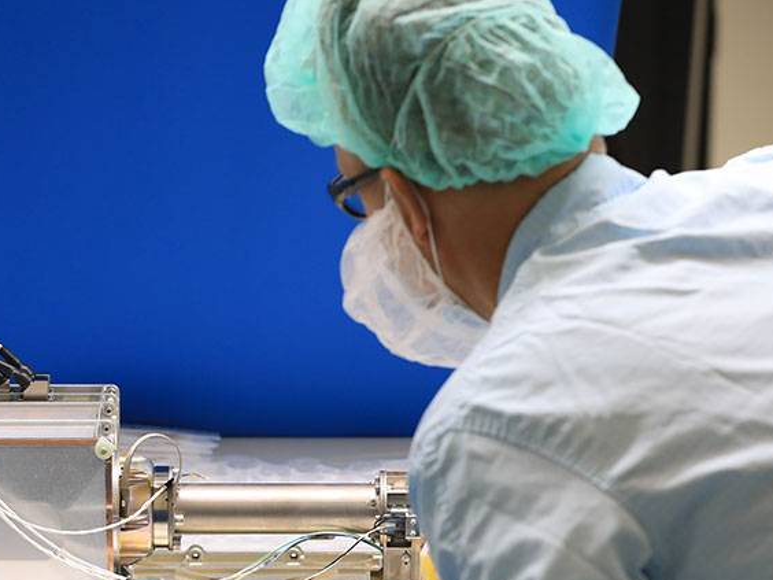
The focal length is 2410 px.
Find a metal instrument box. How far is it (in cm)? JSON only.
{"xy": [25, 475], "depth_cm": 219.6}
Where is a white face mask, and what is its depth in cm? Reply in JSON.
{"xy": [405, 292], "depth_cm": 186.8}
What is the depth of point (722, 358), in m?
1.647
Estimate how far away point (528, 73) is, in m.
1.718
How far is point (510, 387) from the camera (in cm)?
165.0
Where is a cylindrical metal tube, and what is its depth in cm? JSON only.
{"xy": [274, 508], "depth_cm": 223.4}
